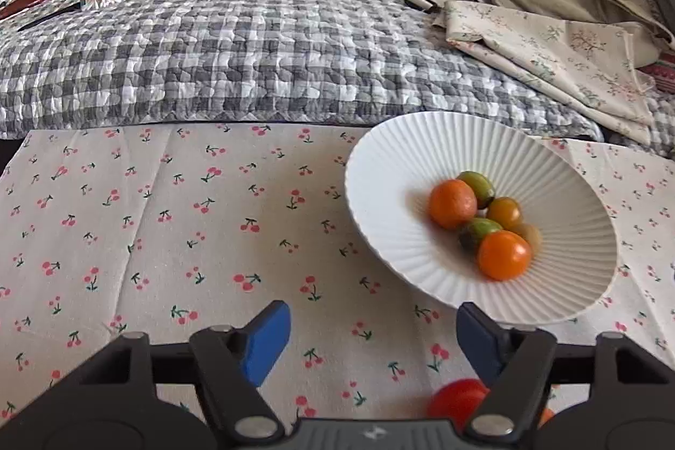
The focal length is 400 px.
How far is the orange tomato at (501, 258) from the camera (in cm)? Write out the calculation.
True span: about 3.2 cm
Edge pixels: (492, 278), (514, 234)
Span in pixels = sqrt((514 - 492)^2 + (278 - 234)^2) = 49 px
Depth = focal length * true span / span in pixels = 400 * 3.2 / 49 = 26.1 cm
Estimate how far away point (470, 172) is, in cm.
31.5
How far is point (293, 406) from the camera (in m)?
0.198
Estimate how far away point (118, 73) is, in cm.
32.3
